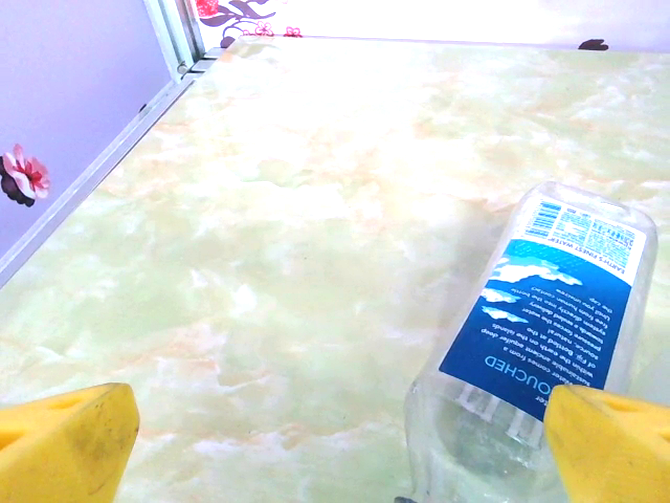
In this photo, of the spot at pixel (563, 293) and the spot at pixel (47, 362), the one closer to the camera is the spot at pixel (563, 293).
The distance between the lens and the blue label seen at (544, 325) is 122 mm.
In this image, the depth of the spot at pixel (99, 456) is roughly 81 mm.
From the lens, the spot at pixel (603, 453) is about 74 mm away.
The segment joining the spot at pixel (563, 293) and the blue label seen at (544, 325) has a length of 15 mm.
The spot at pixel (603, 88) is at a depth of 315 mm.
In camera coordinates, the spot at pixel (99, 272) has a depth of 219 mm.
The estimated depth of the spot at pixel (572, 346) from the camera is 118 mm.
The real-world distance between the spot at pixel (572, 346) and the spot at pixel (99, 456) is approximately 122 mm.
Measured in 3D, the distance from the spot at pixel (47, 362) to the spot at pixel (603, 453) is 212 mm.
